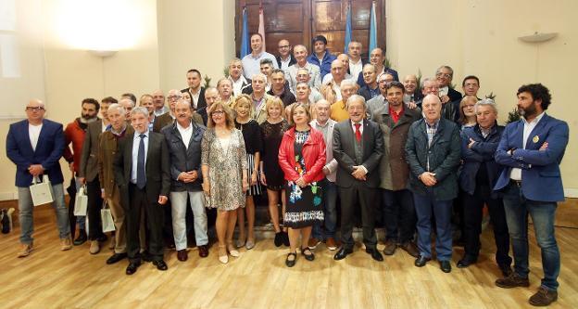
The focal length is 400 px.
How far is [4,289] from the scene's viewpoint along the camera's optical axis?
11.3ft

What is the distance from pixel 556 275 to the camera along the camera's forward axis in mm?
2990

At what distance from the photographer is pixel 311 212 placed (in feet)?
12.3

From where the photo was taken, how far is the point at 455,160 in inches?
139

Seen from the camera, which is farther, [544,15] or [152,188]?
[544,15]

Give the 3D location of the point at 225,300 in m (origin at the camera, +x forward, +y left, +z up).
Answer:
(3.13, 0.50, -1.14)

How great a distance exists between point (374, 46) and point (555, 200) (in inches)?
174

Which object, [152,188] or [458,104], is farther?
[458,104]

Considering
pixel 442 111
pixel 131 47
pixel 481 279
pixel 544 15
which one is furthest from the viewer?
pixel 131 47

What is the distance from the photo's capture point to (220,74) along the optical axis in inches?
267

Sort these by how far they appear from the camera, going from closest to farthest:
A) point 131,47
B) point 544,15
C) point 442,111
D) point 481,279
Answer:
point 481,279, point 442,111, point 544,15, point 131,47

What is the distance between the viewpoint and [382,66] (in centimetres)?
525

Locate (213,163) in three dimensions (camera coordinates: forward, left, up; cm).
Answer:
(383, 73, -9)

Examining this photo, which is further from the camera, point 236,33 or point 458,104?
point 236,33

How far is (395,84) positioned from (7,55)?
18.1 ft

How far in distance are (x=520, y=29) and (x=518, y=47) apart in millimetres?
252

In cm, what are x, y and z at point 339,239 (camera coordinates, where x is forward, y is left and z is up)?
(432, -55, -93)

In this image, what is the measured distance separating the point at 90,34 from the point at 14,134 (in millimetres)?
2536

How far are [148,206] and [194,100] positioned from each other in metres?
1.72

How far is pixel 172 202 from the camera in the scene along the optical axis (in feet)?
12.9

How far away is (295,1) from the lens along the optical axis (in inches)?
278

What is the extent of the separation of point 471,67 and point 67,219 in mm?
5686

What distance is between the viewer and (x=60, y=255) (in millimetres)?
4266
